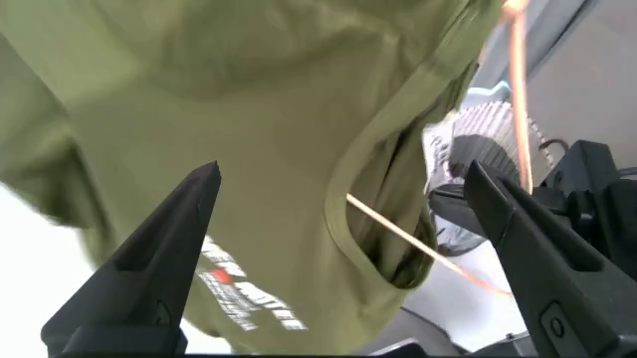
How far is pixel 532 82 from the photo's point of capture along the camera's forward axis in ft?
5.11

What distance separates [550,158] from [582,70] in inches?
29.29

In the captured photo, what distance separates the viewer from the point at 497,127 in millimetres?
1166

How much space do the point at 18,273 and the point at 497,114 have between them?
5.761ft

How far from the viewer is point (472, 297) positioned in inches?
46.40

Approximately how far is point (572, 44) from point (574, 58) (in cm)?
6.1

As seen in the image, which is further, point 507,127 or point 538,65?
point 538,65

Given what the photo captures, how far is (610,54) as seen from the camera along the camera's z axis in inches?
49.64

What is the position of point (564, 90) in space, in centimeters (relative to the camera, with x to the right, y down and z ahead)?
(111.5, -40.9, 143.9)

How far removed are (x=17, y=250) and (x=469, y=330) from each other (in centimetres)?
162.8

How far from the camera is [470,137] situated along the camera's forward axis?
121.6cm

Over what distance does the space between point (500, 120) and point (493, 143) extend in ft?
0.30

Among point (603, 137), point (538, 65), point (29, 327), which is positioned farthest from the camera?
point (538, 65)

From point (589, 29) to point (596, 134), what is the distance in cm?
43.3

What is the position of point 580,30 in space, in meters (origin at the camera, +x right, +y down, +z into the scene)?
(1.108, -0.638, 1.345)

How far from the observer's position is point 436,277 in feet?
3.94

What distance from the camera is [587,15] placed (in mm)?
1315

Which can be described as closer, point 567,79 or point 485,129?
point 485,129

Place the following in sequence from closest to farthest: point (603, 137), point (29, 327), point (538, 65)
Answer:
1. point (29, 327)
2. point (603, 137)
3. point (538, 65)

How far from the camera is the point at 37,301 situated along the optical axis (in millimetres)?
1066

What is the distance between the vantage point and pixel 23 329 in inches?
40.20

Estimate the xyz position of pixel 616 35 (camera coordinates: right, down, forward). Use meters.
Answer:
(1.151, -0.564, 1.234)

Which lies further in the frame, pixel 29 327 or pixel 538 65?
pixel 538 65
